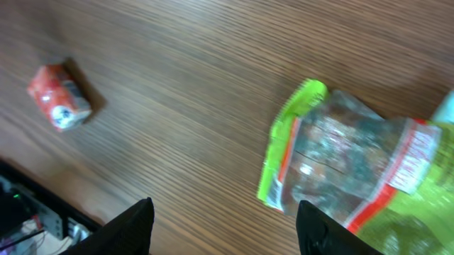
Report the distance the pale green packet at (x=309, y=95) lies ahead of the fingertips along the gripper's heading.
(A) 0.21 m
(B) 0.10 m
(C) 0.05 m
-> B
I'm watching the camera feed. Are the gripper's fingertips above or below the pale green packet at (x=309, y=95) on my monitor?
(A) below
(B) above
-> A
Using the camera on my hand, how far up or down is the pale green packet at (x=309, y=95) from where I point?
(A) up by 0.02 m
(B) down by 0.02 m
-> A
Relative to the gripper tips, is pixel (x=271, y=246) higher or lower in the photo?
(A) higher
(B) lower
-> B
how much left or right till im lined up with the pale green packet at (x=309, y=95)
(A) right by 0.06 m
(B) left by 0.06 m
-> A
